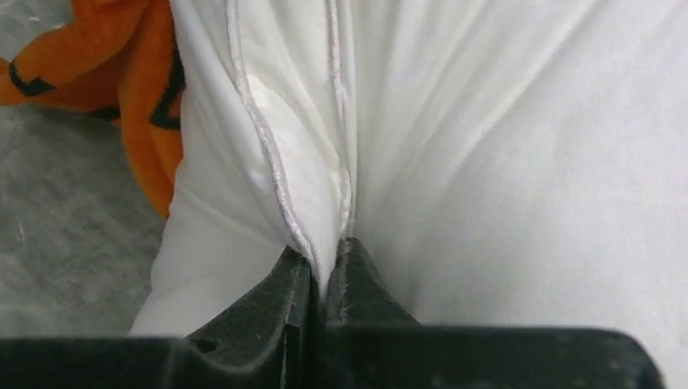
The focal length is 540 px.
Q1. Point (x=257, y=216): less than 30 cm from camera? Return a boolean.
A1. True

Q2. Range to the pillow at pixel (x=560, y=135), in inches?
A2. The camera is 6.3 in from the pillow at pixel (x=560, y=135).

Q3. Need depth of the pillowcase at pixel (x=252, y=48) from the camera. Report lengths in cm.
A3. 14.1 cm, roughly.

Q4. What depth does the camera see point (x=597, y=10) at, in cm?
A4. That's 17.0 cm.

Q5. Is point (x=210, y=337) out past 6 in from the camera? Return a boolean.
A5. False

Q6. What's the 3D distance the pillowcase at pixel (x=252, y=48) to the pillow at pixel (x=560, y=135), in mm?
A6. I get 94 mm.

